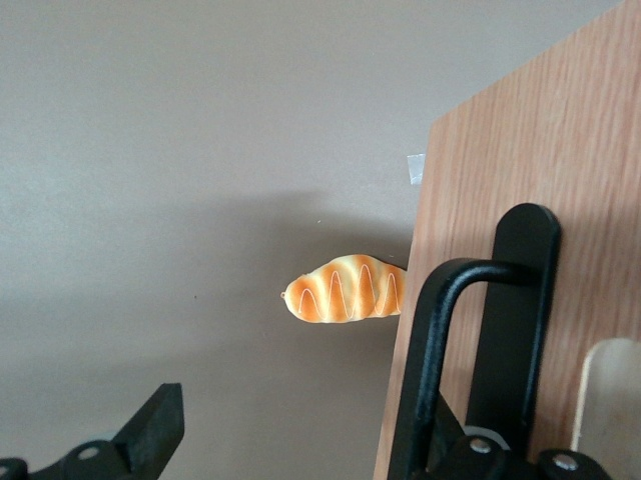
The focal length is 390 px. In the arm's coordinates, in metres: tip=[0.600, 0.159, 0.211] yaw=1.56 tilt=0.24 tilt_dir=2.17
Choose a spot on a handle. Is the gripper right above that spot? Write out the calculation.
Handle: pixel (430, 350)
Where the gripper would land: (266, 293)
Error right in the image ~ 0.036 m
Error up in the image ~ 0.021 m, ignoring height (the point only appears below the landing spot because of the viewpoint)
Image right, in the arm's axes = (cos(yaw), sin(yaw)) = (cos(1.56), sin(1.56)) = (0.011, 1.000)
Image up, in the arm's axes = (-sin(yaw), cos(yaw)) = (-1.000, 0.011)
Move = error right * image right + error up * image up = 0.036 * (0.011, 1.000) + 0.021 * (-1.000, 0.011) = (-0.021, 0.036) m
New position = tip + move = (0.600, 0.159) + (-0.021, 0.036) = (0.579, 0.195) m
Length of the move = sqrt((-0.021)**2 + 0.036**2) = 0.042 m
Lined up (within 0.02 m)? 0.042 >= 0.02, so no
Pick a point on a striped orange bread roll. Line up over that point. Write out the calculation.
Striped orange bread roll: pixel (341, 291)
Where the gripper would land: (266, 293)
Error right in the image ~ 0.065 m
Error up in the image ~ 0.005 m
Image right, in the arm's axes = (cos(yaw), sin(yaw)) = (cos(1.56), sin(1.56)) = (0.011, 1.000)
Image up, in the arm's axes = (-sin(yaw), cos(yaw)) = (-1.000, 0.011)
Move = error right * image right + error up * image up = 0.065 * (0.011, 1.000) + 0.005 * (-1.000, 0.011) = (-0.004, 0.065) m
New position = tip + move = (0.600, 0.159) + (-0.004, 0.065) = (0.596, 0.224) m
Length of the move = sqrt((-0.004)**2 + 0.065**2) = 0.065 m
Lined up already (within 0.02 m)? 0.065 >= 0.02, so no
